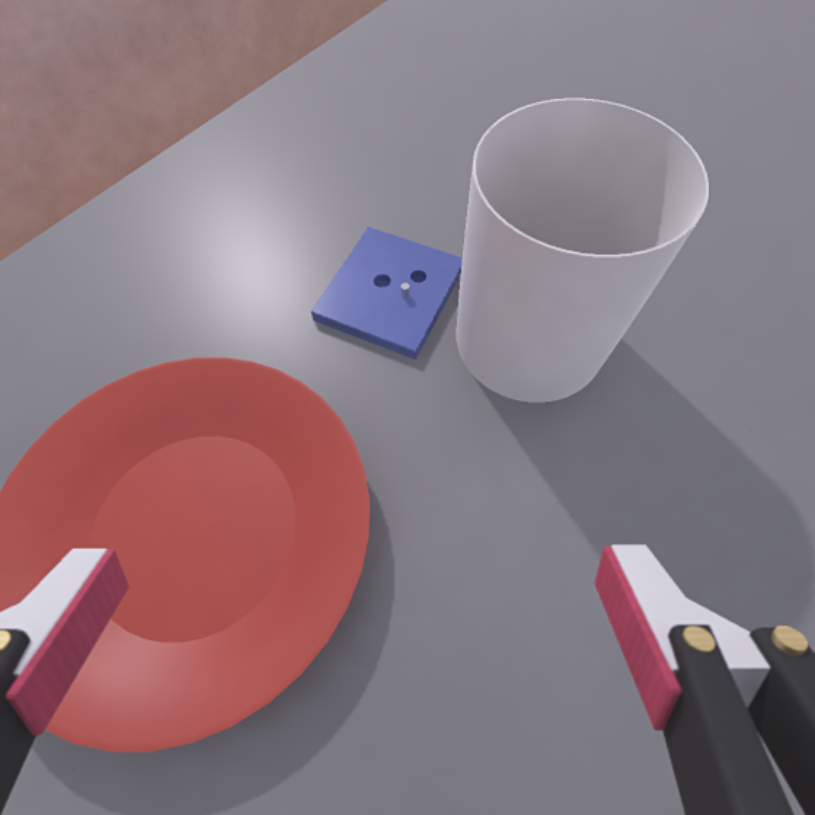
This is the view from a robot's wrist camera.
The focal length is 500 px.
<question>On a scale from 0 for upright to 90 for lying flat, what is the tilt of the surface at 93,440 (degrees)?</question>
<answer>59 deg</answer>
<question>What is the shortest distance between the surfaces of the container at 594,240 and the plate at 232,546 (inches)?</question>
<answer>3.4 inches</answer>
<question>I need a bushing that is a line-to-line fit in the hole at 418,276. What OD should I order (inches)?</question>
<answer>0.4 inches</answer>
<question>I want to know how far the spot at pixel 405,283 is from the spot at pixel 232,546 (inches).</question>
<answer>7.3 inches</answer>
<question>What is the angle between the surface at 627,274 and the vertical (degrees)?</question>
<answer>0 deg</answer>
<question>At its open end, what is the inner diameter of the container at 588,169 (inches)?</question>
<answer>3.7 inches</answer>
